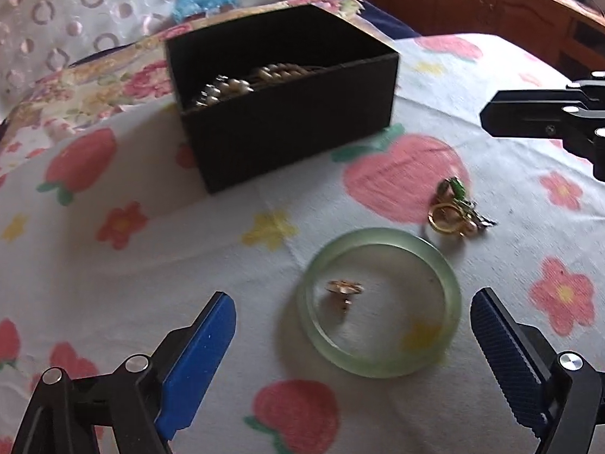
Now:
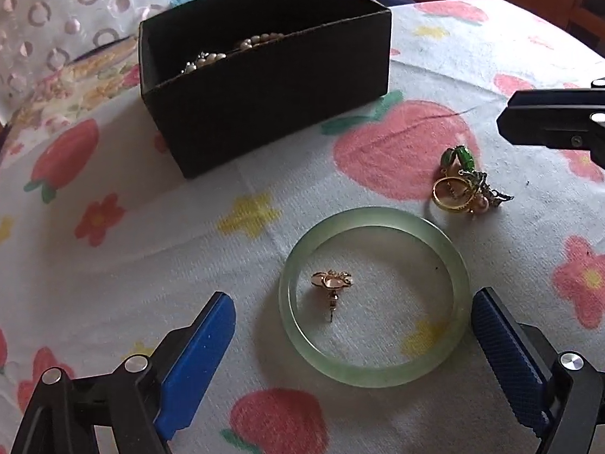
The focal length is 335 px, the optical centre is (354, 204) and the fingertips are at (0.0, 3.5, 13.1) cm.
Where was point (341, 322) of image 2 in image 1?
[352, 324]
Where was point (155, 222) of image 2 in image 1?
[179, 231]
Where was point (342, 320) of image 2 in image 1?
[352, 321]
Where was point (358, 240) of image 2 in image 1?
[365, 255]
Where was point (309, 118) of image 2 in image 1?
[321, 146]
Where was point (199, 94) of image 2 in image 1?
[226, 119]
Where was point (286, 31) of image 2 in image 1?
[301, 62]
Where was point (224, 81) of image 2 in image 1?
[248, 109]
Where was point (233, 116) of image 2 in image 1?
[257, 141]
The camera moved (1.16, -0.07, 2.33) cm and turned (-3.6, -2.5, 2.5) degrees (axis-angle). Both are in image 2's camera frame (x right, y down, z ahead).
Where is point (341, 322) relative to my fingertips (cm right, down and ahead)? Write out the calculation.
Match in image 1: (352, 324)
Lens distortion: small
Without the rotation = (352, 324) rotated by (3.6, 2.5, -2.5) degrees = (371, 301)
Parallax in x = 371 − 341 = 30 px
Pixels from centre = 371 − 354 = 17 px
Depth = (focal length × move right − pixels from centre × move ahead) / parallax = (335 × 1.16 − 17 × 2.33) / 30 = (388.6 − 39.61) / 30 = 348.99 / 30 = 11.6 cm
Right of the camera ≈ -0.5 cm
Down from the camera ≈ 4.3 cm
From the fingertips = (right, down, depth) − fingertips = (-0.5, 4.3, 11.6) − (0.0, 3.5, 13.1) = (-0.5, 0.8, -1.5) cm
Between the fingers? yes
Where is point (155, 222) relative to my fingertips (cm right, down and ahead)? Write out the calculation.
Match in image 1: (179, 231)
Lens distortion: too large to triangulate
Estimated depth ≈ 14.4 cm
Right of the camera ≈ -9.8 cm
Down from the camera ≈ 0.9 cm
From the fingertips = (right, down, depth) − fingertips = (-9.8, 0.9, 14.4) − (0.0, 3.5, 13.1) = (-9.8, -2.6, 1.3) cm
Between the fingers? no
